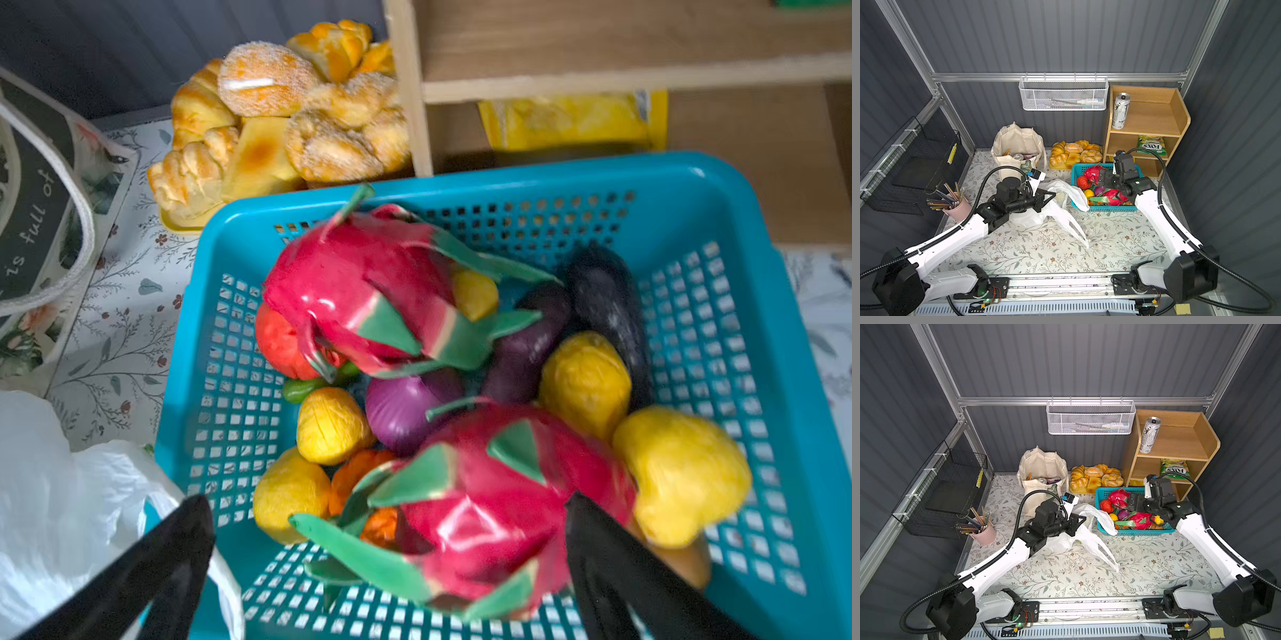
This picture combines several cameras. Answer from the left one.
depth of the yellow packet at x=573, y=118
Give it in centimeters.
31.3 cm
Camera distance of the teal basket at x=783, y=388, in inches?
7.7 in
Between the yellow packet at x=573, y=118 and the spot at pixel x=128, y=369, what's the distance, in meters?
0.478 m
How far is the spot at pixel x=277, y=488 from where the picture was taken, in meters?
0.244 m
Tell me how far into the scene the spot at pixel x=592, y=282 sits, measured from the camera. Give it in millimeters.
269 mm
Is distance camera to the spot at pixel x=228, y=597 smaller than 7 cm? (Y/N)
N
